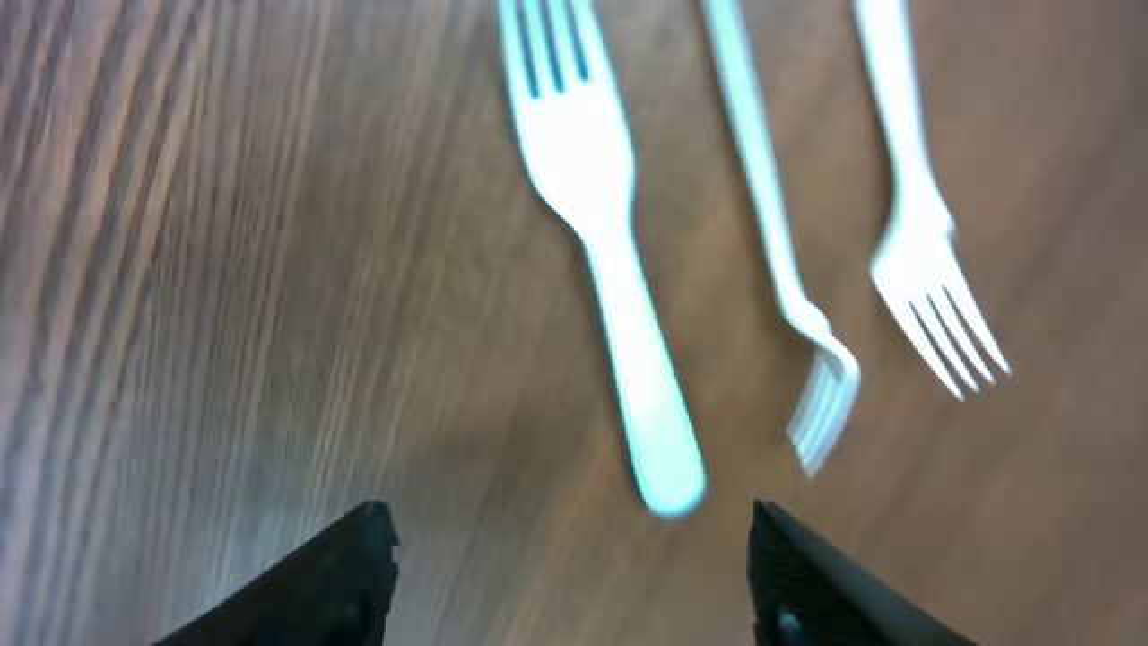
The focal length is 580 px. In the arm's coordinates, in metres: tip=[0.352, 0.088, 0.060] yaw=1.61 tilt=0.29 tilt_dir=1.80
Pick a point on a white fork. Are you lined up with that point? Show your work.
White fork: at (571, 128)
Spot straight below the gripper: (498, 342)
Offset right in the image ≈ 0.019 m
Offset up in the image ≈ 0.057 m
Image right, in the arm's axes = (cos(yaw), sin(yaw)) = (cos(1.61), sin(1.61)) = (-0.039, 0.999)
Image up, in the arm's axes = (-sin(yaw), cos(yaw)) = (-0.999, -0.039)
Move = offset right × image right + offset up × image up = 0.019 × (-0.039, 0.999) + 0.057 × (-0.999, -0.039) = (-0.058, 0.017) m
Target = tip + move = (0.352, 0.088) + (-0.058, 0.017) = (0.294, 0.105) m
Distance to move = √((-0.058)² + 0.017²) = 0.060 m
Lined up (within 0.02 m)? 0.060 ≥ 0.02, so no
